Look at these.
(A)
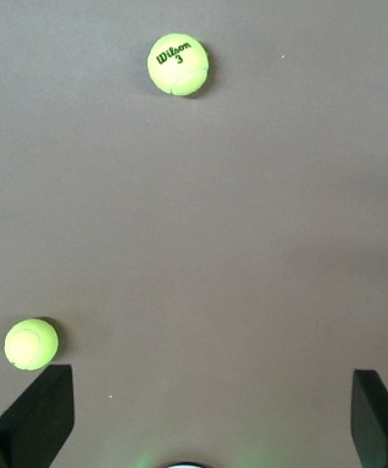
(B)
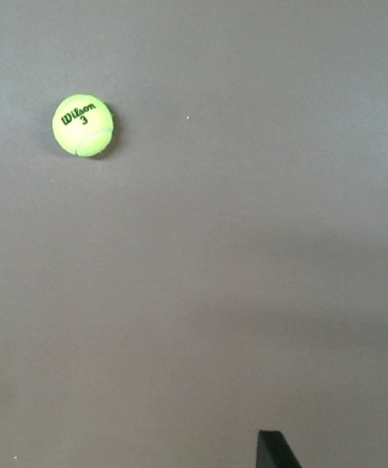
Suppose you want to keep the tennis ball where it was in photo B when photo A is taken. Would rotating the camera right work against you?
no

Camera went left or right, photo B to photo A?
left

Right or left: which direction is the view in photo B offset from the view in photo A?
right

